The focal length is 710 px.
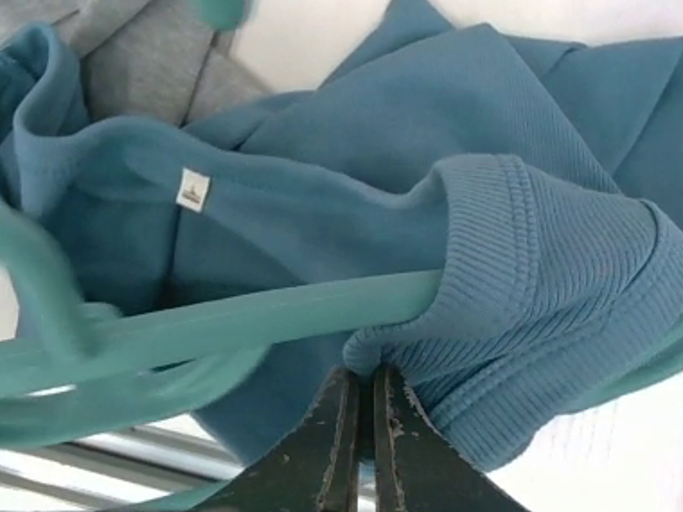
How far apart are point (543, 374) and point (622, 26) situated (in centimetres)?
21.1

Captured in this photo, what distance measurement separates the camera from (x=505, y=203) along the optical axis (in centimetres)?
14.4

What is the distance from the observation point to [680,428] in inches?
11.74

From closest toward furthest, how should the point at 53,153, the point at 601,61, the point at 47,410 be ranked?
the point at 47,410 → the point at 53,153 → the point at 601,61

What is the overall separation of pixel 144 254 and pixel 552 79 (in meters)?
0.182

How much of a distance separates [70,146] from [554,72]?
0.626 ft

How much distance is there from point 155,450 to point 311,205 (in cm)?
15.6

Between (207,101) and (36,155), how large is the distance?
86 mm

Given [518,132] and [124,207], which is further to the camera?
[124,207]

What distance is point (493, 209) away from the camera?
5.65 inches

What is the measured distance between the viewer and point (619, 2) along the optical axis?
0.301 m

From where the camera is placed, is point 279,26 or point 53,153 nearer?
point 53,153

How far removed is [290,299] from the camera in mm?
128

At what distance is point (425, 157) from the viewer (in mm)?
266

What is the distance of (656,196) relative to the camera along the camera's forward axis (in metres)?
0.274

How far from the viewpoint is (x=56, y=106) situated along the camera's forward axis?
0.268m

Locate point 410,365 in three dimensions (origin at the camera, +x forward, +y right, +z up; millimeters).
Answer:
(142, 14, -22)

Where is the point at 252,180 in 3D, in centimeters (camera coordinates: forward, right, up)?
(26.9, -3.3, 2.8)

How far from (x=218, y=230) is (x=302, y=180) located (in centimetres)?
4.4

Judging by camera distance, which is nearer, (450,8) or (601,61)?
(601,61)

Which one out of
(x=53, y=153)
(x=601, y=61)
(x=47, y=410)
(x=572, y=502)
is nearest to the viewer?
(x=47, y=410)

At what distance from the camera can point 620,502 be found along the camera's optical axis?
11.91 inches

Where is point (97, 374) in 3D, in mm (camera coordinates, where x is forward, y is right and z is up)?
(114, -39, -19)
